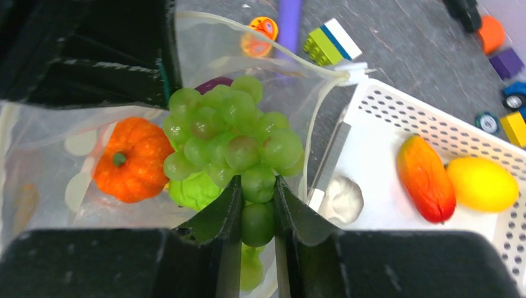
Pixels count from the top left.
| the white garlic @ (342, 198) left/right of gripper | right |
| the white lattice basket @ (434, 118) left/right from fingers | right 21 cm |
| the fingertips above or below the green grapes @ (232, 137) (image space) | below |
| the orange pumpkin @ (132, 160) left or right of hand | left |
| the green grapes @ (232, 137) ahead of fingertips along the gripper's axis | 1 cm |
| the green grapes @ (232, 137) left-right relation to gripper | left |
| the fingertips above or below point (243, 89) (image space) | below |
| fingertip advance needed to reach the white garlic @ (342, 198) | 9 cm |
